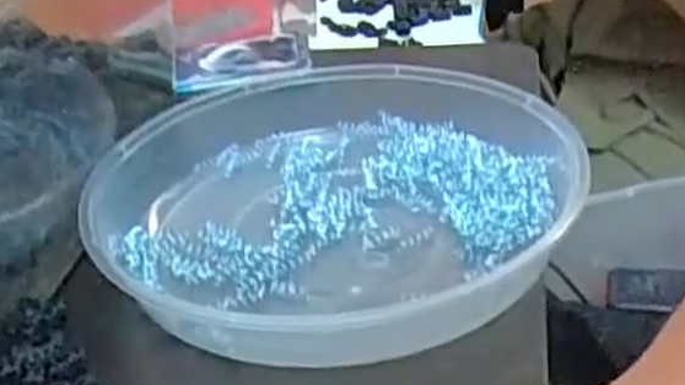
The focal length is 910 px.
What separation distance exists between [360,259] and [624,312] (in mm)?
311

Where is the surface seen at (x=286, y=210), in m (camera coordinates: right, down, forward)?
(-0.028, 0.009, 0.458)

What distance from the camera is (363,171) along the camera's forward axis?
48.7cm

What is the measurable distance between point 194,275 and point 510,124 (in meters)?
0.191

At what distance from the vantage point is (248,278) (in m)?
0.416

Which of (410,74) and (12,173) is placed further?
(410,74)

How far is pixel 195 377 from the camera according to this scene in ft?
1.207

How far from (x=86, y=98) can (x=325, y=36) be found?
0.535 m

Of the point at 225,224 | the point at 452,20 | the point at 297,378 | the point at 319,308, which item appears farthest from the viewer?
the point at 452,20

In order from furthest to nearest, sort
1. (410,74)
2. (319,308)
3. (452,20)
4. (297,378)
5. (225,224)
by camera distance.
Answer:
1. (452,20)
2. (410,74)
3. (225,224)
4. (319,308)
5. (297,378)

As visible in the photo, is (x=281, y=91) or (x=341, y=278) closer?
(x=341, y=278)

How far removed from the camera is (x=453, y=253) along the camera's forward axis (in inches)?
16.59

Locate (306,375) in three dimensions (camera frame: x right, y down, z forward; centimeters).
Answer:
(-1.4, 7.3, 36.3)

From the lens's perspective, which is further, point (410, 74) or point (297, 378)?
point (410, 74)

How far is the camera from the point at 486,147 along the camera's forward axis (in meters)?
0.483

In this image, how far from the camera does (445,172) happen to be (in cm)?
47.1

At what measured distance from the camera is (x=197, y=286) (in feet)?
1.368

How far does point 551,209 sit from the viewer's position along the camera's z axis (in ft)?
1.398

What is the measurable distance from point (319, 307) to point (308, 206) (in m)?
0.073

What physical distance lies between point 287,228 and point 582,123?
1.907 feet

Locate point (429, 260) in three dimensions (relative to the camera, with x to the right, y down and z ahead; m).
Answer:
(0.040, 0.031, 0.421)

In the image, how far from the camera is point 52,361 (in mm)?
379

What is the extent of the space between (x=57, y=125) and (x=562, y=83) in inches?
26.60
